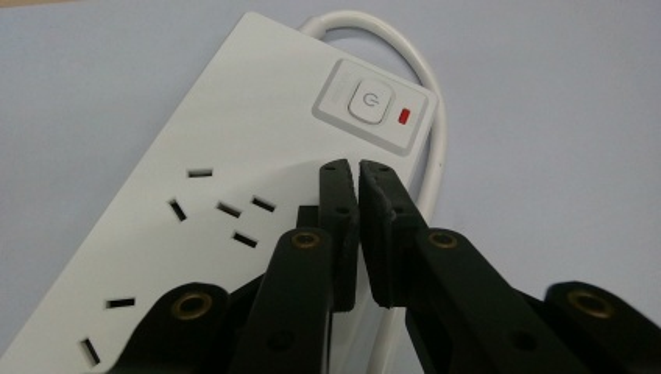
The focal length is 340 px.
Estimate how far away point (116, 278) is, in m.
0.098
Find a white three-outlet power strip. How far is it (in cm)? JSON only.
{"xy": [290, 106], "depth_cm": 12.3}
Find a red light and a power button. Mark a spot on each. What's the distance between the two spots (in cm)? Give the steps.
Red light: at (404, 112), depth ≈ 12.6 cm
Power button: at (373, 95), depth ≈ 12.5 cm
Gap across the image ≈ 1.3 cm
Depth gap = 12.6 - 12.5 = 0.1 cm
Total distance = sqrt(gap across the image^2 + depth gap^2) = sqrt(1.3^2 + 0.1^2) = 1.3 cm
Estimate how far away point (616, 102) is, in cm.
17.2
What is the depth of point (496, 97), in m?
0.162
